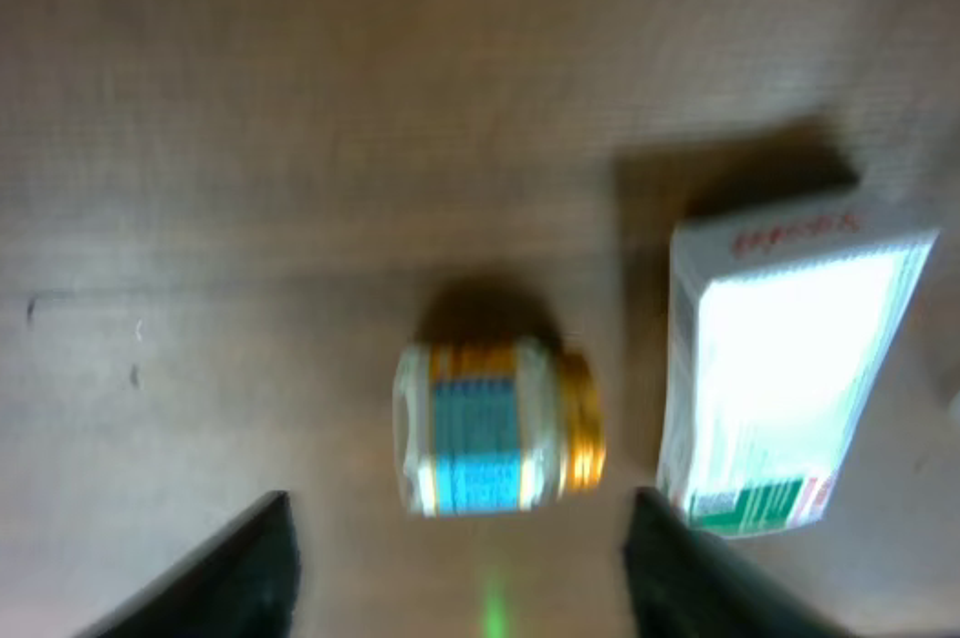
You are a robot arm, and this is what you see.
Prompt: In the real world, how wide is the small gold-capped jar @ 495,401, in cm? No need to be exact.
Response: Around 5 cm, I'd say.

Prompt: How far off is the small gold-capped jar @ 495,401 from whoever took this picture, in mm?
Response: About 146 mm.

